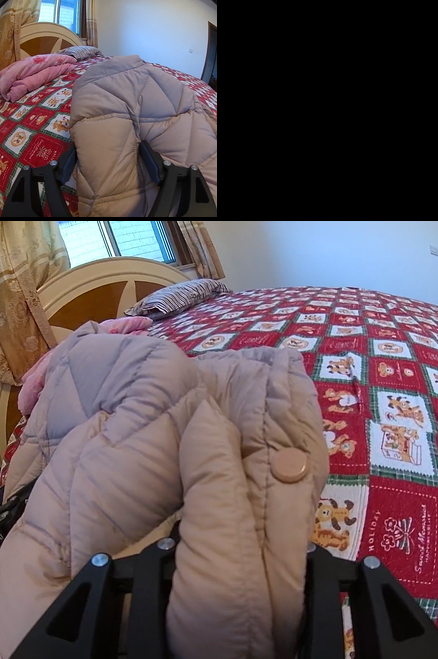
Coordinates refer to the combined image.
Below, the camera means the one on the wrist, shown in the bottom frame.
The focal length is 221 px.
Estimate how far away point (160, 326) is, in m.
0.866
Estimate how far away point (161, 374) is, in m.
0.110
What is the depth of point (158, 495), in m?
0.097
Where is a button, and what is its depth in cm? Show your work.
Pixel: (289, 470)
Edge pixels: (270, 465), (308, 465)
Span in the image = 308 − 270 = 38 px
Actual span ≈ 1.5 cm
Depth = focal length × actual span ÷ span in the image = 221 × 1.5 ÷ 38 = 8.7 cm
